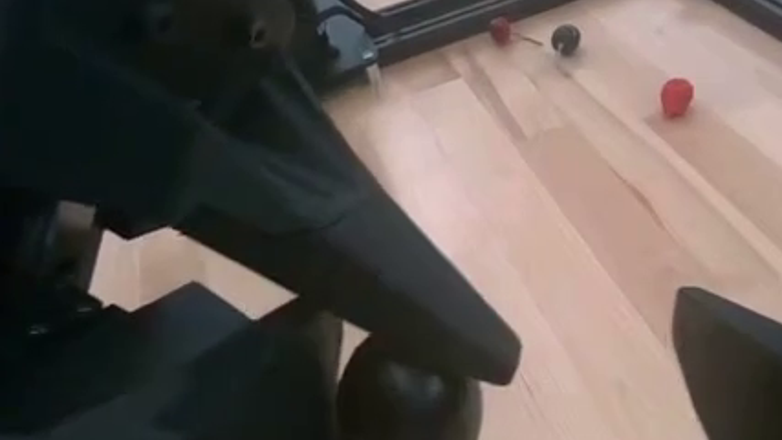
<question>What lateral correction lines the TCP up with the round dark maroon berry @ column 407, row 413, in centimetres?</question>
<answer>left: 1.9</answer>
